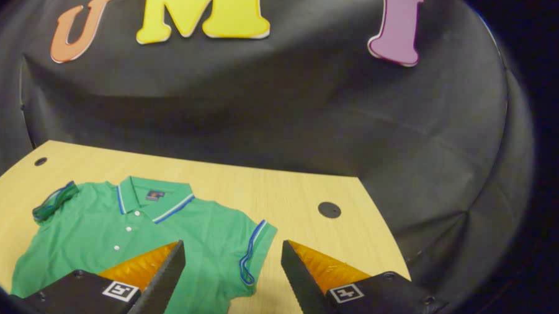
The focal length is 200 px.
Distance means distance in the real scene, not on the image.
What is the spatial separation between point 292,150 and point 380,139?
9.28 inches

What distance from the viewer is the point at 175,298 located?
0.560 ft

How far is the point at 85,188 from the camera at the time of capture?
271 mm

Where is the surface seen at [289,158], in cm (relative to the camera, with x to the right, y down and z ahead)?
(2.6, 0.5, 52.0)

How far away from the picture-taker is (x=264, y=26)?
327 millimetres

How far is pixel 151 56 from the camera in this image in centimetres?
35.0

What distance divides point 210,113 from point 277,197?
0.269 m

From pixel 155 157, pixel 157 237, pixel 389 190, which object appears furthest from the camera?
pixel 389 190

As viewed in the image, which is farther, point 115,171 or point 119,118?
point 119,118

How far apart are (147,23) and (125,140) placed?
41.2 centimetres

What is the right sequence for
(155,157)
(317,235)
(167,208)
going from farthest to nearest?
1. (155,157)
2. (317,235)
3. (167,208)

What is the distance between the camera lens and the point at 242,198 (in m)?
0.388

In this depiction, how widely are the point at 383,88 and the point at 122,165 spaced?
26.36 inches

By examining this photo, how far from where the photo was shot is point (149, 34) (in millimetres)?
317

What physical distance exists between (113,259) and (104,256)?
17 millimetres

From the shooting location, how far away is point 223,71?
1.269 feet

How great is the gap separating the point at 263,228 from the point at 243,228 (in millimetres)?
36

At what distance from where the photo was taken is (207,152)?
20.03 inches

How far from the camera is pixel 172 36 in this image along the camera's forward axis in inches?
12.95

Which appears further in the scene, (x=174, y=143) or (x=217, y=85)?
(x=174, y=143)

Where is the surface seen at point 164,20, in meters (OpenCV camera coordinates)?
(-0.242, -0.374, 0.302)

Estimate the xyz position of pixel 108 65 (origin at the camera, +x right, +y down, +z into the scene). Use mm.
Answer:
(-450, -298, 337)
